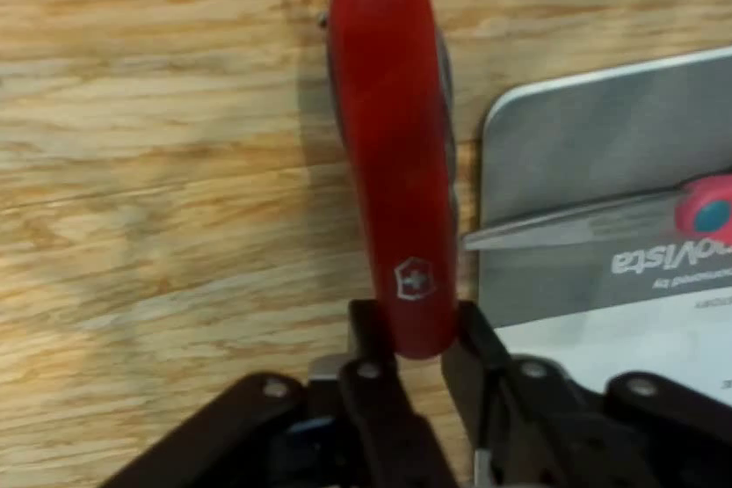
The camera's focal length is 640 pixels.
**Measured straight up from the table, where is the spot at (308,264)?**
Around 0.0 inches

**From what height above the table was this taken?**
Around 5.7 inches

